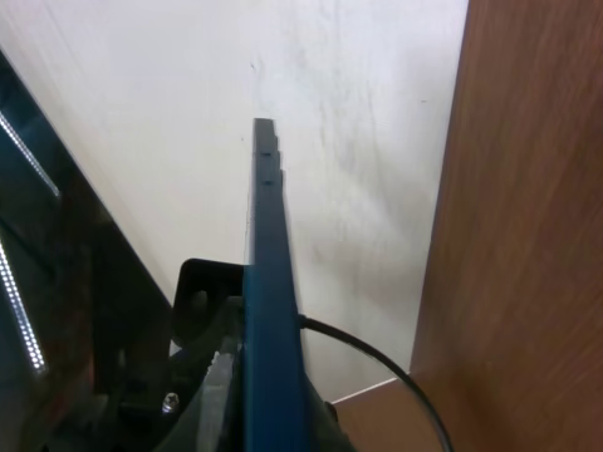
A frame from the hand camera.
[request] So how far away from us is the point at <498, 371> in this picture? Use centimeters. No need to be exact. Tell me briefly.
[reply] Looks like 57 cm.
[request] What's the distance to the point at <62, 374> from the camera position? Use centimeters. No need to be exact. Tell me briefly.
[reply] Looks like 238 cm.
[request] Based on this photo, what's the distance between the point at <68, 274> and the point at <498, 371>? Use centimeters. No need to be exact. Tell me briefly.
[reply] approx 269 cm
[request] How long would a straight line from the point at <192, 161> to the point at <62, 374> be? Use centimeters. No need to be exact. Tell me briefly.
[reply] 260 cm or so.
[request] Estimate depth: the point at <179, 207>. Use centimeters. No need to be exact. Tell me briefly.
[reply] Close to 44 cm.
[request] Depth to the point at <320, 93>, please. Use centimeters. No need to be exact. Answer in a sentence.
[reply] It's about 39 cm away.
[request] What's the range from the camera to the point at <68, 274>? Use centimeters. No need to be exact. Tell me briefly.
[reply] Close to 257 cm.
